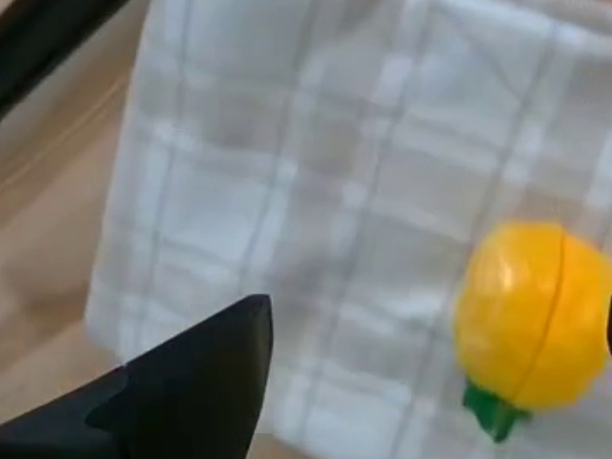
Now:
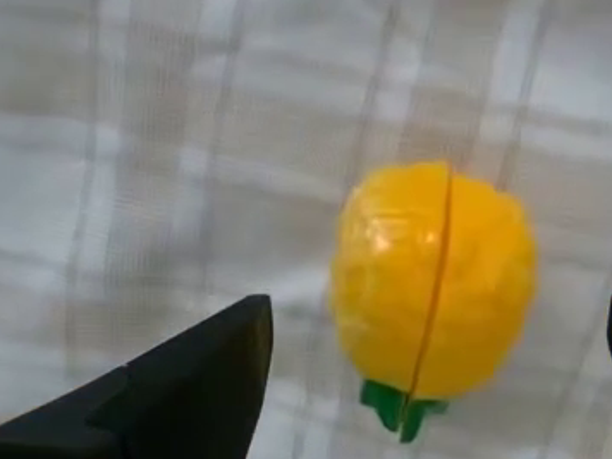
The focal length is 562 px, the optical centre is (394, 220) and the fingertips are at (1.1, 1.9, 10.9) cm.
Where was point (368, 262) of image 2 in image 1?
[495, 295]
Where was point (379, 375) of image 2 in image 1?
[489, 385]
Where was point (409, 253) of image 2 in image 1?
[528, 293]
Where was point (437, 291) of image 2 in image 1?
[548, 326]
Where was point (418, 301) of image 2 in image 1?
[531, 332]
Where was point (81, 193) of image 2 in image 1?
[260, 210]
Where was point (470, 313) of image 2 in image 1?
[569, 347]
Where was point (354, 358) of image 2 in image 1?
[470, 369]
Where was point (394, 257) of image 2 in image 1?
[516, 294]
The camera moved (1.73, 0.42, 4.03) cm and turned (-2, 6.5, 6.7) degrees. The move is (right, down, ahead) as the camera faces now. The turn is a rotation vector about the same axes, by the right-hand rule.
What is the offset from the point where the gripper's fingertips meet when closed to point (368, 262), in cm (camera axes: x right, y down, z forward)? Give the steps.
In image 1: (495, 295)
Lens distortion: small
With the camera's turn undone = (495, 295) rotated by (2, -6.5, -6.7) degrees = (437, 266)
Disparity in x = 437 - 368 = 69 px
Pixels from centre = 437 - 394 = 43 px
Depth = (focal length * move right - pixels from centre * move ahead) / disparity = (562 * 1.73 - 43 * 4.03) / 69 = (972.26 - 173.29) / 69 = 798.97 / 69 = 11.6 cm
Right of the camera = (x - centre x) * depth / focal length = (368 - 394) * 11.6 / 562 = -0.5 cm
Down from the camera = (y - centre y) * depth / focal length = (262 - 220) * 11.6 / 562 = 0.9 cm
Offset = (right, down, depth) - fingertips = (-0.5, 0.9, 11.6) - (1.1, 1.9, 10.9) = (-1.6, -1.0, 0.7) cm
Between the fingers? maybe
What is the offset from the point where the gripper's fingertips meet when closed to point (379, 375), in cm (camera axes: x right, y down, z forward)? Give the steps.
In image 1: (489, 385)
Lens distortion: small
With the camera's turn undone = (489, 385) rotated by (2, -6.5, -6.7) degrees = (441, 354)
Disparity in x = 441 - 379 = 62 px
Pixels from centre = 441 - 394 = 47 px
Depth = (focal length * move right - pixels from centre * move ahead) / disparity = (562 * 1.73 - 47 * 4.03) / 62 = (972.26 - 189.41) / 62 = 782.85 / 62 = 12.6 cm
Right of the camera = (x - centre x) * depth / focal length = (379 - 394) * 12.6 / 562 = -0.3 cm
Down from the camera = (y - centre y) * depth / focal length = (375 - 220) * 12.6 / 562 = 3.5 cm
Offset = (right, down, depth) - fingertips = (-0.3, 3.5, 12.6) - (1.1, 1.9, 10.9) = (-1.4, 1.6, 1.7) cm
Between the fingers? no
